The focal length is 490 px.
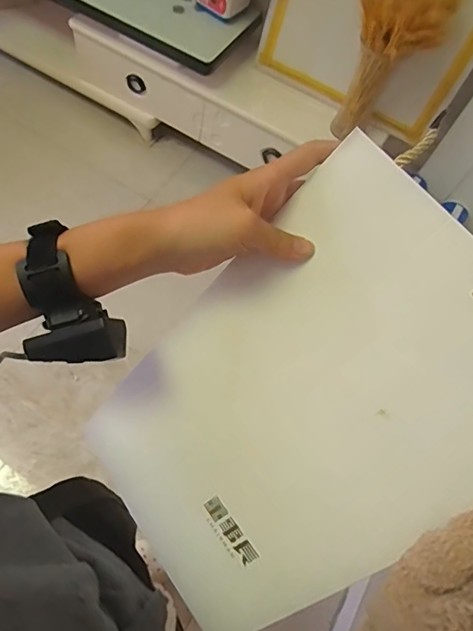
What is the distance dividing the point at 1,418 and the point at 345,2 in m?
1.544

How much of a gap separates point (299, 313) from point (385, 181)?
10.0 centimetres

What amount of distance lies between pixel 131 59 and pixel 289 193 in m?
1.562

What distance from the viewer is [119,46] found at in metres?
1.597

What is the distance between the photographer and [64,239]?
32.0 cm

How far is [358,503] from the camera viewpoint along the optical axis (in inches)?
13.52

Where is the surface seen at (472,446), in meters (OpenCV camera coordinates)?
(0.137, 0.076, 0.307)

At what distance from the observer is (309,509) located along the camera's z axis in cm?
36.0

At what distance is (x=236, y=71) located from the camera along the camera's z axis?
1599mm

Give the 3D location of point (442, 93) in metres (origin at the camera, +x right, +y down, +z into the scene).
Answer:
(0.550, -0.600, 1.371)

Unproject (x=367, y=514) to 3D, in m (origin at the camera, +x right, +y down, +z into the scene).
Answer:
(0.085, 0.131, 0.342)

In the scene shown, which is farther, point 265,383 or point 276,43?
point 276,43

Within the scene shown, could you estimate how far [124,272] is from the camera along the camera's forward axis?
1.076 feet

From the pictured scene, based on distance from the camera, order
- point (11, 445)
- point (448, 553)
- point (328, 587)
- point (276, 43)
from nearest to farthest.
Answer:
point (448, 553), point (328, 587), point (11, 445), point (276, 43)

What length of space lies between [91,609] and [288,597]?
15.2 centimetres

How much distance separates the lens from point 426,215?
296 millimetres

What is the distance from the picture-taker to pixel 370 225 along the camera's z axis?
312mm

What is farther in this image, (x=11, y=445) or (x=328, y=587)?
(x=11, y=445)

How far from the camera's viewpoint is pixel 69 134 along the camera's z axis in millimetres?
1932

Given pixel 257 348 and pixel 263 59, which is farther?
pixel 263 59

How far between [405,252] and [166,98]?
62.25 inches

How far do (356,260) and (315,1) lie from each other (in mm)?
1421

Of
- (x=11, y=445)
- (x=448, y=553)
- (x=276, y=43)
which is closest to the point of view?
(x=448, y=553)
